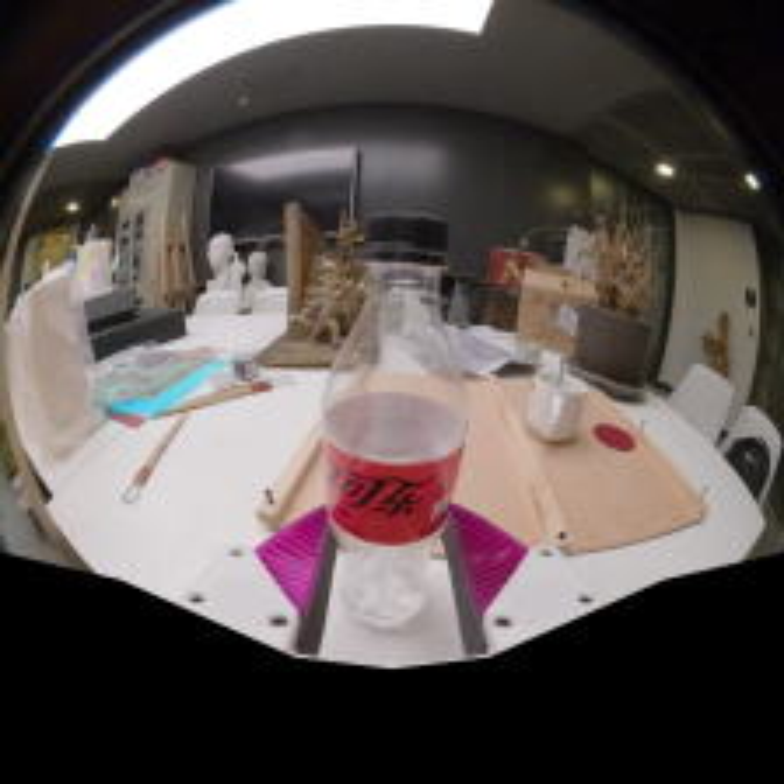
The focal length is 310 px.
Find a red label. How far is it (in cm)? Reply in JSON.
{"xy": [372, 502], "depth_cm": 10.1}
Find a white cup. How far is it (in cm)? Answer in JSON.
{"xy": [554, 414], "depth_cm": 37.2}
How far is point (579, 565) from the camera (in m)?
0.212
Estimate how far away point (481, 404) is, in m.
0.530
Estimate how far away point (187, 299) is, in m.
2.442
